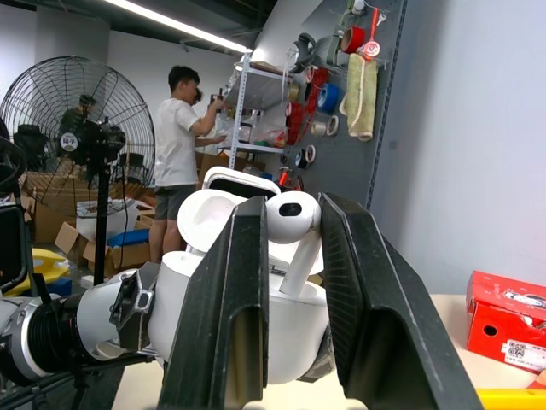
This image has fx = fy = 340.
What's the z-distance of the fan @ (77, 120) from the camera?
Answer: approx. 1109 millimetres
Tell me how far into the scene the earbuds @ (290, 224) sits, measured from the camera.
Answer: approx. 95 millimetres
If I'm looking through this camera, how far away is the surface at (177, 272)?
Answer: approx. 149 millimetres
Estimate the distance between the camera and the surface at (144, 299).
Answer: approx. 223 millimetres
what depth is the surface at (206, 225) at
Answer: approx. 168 millimetres
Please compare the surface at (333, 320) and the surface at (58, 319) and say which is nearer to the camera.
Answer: the surface at (333, 320)
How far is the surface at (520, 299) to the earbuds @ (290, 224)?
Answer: approx. 687 millimetres
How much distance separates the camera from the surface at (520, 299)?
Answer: approx. 593 millimetres
